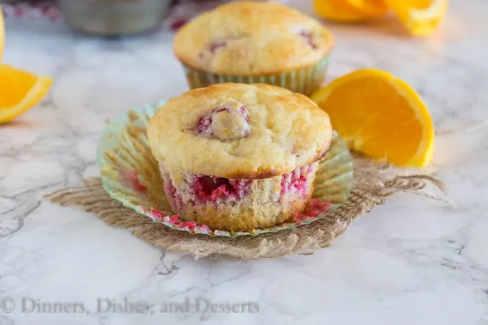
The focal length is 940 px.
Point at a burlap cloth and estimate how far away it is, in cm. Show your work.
Location: (260, 244)
Edge pixels: (46, 196), (440, 199)
Size in pixels = sqrt((440 - 46)**2 + (199 - 196)**2) = 394 px
Physical size ~ 15.2 cm
Distance = focal length * physical size / size in pixels = 940 * 15.2 / 394 = 36.3 cm
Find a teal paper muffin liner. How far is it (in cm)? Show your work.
Location: (146, 178)
Edge pixels: (99, 162), (348, 195)
Size in pixels = sqrt((348 - 99)**2 + (195 - 162)**2) = 251 px
Physical size ~ 10.3 cm
Distance = focal length * physical size / size in pixels = 940 * 10.3 / 251 = 38.6 cm
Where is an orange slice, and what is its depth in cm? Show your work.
Location: (380, 116)
Edge pixels: (329, 85), (432, 150)
Size in pixels = sqrt((432 - 329)**2 + (150 - 85)**2) = 122 px
Physical size ~ 5.3 cm
Distance = focal length * physical size / size in pixels = 940 * 5.3 / 122 = 40.8 cm
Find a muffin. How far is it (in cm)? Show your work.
Location: (239, 154)
Edge pixels: (157, 160), (329, 147)
Size in pixels = sqrt((329 - 157)**2 + (160 - 147)**2) = 172 px
Physical size ~ 6.6 cm
Distance = focal length * physical size / size in pixels = 940 * 6.6 / 172 = 36.1 cm
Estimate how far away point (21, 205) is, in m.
0.380
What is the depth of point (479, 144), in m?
0.427
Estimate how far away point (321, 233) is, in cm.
35.2
